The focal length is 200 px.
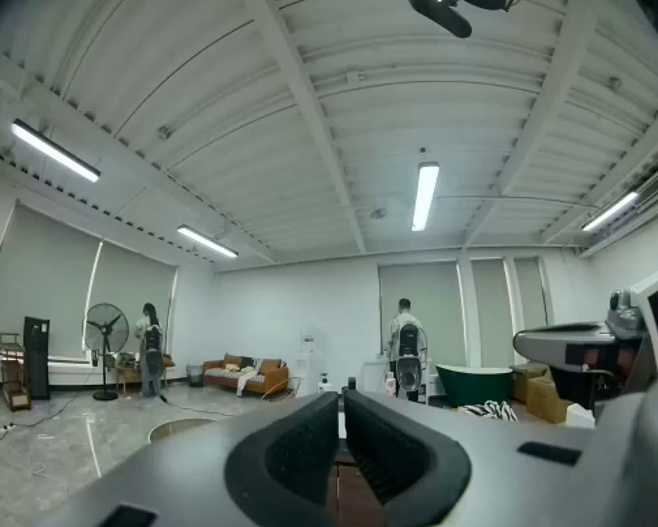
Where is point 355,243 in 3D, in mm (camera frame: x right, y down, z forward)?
(485, -383, 3670)

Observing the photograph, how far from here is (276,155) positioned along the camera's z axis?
183.8cm

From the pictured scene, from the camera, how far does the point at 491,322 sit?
274.2cm

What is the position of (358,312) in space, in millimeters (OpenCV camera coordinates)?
(541, 877, 3426)

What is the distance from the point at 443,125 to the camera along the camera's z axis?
1401 mm

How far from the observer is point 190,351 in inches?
139.85

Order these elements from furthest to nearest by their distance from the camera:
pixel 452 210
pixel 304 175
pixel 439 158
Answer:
pixel 452 210, pixel 304 175, pixel 439 158

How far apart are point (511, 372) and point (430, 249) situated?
243.1cm

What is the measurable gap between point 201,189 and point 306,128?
1538 millimetres

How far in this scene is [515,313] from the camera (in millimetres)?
2625

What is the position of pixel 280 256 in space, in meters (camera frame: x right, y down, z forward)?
(-1.000, -0.159, 4.046)

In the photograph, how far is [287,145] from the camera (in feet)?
5.646

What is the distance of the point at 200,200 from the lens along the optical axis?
2.344m

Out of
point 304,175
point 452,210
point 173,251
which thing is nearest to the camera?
point 304,175

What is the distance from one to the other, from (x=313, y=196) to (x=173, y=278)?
11.873 ft

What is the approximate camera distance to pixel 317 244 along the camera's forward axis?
3747mm

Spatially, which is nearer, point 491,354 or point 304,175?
point 304,175

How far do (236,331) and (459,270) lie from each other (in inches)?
185.98

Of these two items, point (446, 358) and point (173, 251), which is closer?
point (446, 358)

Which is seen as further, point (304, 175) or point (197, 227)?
point (197, 227)

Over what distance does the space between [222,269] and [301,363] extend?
10.091 ft

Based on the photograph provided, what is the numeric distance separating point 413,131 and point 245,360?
451.6 cm

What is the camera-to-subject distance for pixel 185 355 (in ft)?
11.189
